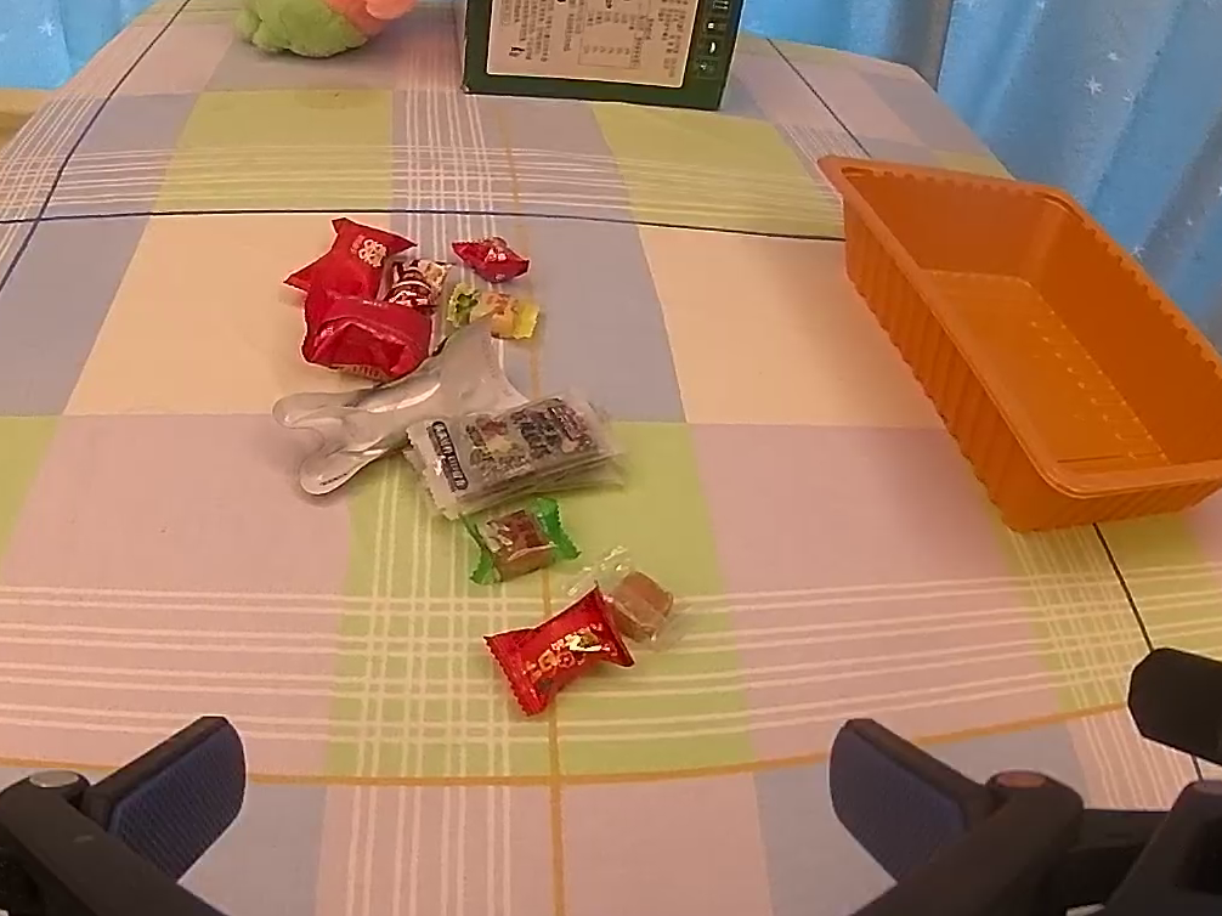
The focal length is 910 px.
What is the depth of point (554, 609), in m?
0.342
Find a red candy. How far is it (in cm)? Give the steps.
Location: (546, 656)
Edges: (507, 678), (614, 626)
Size in pixels = √((614 − 507)² + (678 − 626)²) = 119 px
Actual size ≈ 4.3 cm
Depth = focal length × actual size / size in pixels = 910 × 4.3 / 119 = 32.9 cm
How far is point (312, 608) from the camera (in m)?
0.330
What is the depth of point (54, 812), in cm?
8.3
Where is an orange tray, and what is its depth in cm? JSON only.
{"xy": [1085, 403], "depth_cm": 47.2}
